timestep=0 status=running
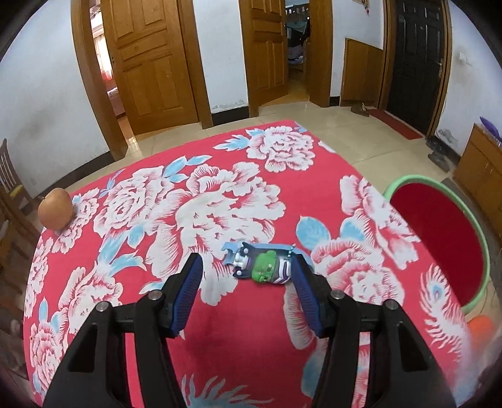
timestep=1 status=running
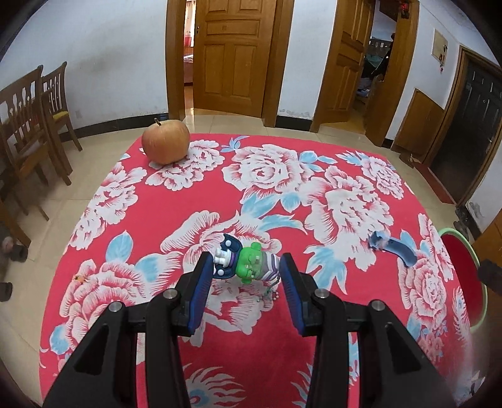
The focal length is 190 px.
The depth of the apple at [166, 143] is 22.6 cm.
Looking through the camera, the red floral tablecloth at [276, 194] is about 23.4 cm away.
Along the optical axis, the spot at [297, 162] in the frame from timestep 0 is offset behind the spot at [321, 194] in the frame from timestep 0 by 4.2 cm.
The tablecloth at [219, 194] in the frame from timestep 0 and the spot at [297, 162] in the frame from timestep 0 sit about 11.2 cm from each other.
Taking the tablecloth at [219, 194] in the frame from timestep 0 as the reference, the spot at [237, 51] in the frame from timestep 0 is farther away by 97.9 cm.
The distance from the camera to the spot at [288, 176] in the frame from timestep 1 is 26.2 cm.
